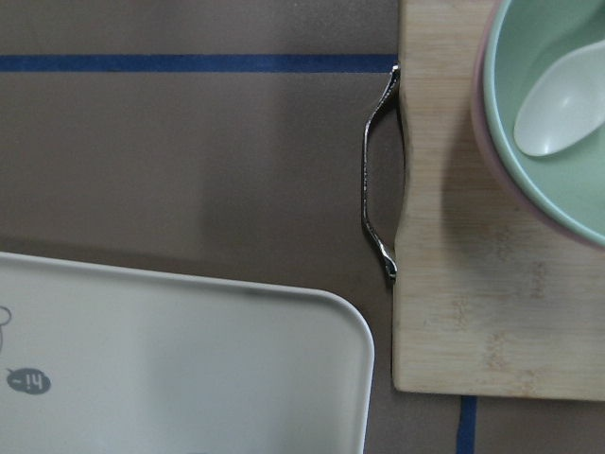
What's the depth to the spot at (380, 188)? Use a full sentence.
From where the picture was taken, the spot at (380, 188) is about 244 mm away.
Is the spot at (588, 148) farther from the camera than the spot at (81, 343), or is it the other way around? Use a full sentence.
Checking the spot at (588, 148) against the spot at (81, 343), the farther from the camera turns out to be the spot at (81, 343).
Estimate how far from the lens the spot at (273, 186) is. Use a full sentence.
The z-distance from the camera to the spot at (273, 186) is 251 mm.
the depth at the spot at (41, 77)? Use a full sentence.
The spot at (41, 77) is at a depth of 260 mm.
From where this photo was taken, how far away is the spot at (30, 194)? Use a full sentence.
In camera coordinates, the spot at (30, 194) has a depth of 264 mm.
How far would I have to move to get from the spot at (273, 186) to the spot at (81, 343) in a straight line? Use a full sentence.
From the spot at (273, 186) to the spot at (81, 343) it is 150 mm.
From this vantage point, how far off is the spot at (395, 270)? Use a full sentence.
The camera is separated from the spot at (395, 270) by 236 mm.
